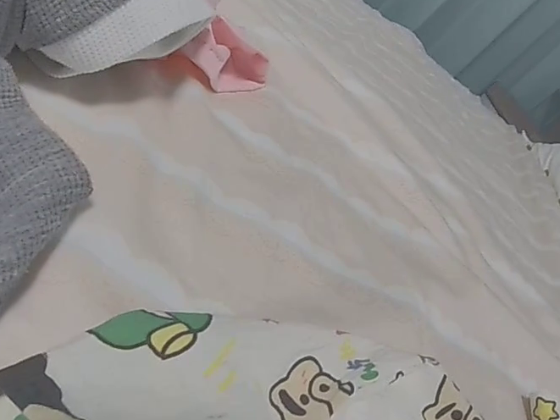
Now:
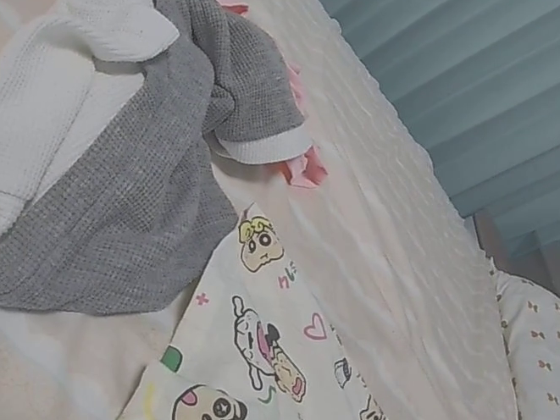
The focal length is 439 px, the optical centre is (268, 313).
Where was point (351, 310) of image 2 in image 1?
[363, 245]
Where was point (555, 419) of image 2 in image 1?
out of view
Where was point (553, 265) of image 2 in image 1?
out of view
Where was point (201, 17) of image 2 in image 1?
out of view
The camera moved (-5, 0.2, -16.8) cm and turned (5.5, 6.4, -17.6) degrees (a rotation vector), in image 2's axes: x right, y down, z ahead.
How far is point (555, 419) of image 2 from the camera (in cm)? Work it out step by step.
Match in image 1: out of view, so can't triangulate
Depth ≈ 88.1 cm
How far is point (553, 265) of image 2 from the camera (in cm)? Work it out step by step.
Match in image 1: out of view, so can't triangulate
Depth ≈ 141.9 cm
